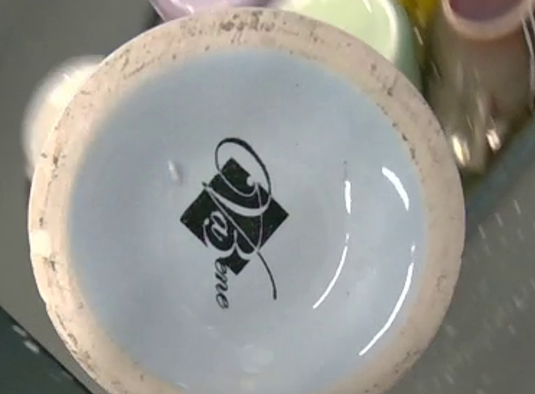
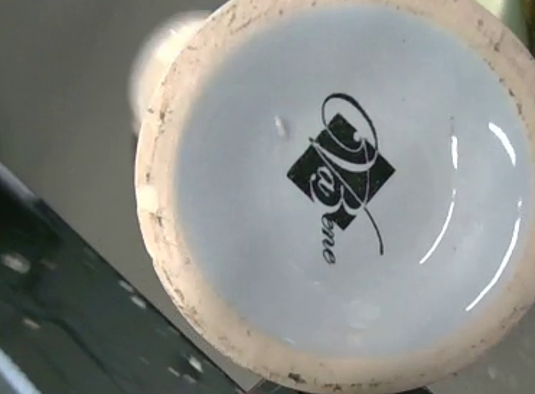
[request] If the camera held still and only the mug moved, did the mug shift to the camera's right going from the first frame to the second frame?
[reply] yes
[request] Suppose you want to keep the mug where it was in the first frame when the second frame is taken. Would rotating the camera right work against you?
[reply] no
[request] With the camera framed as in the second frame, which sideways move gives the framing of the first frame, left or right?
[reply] right
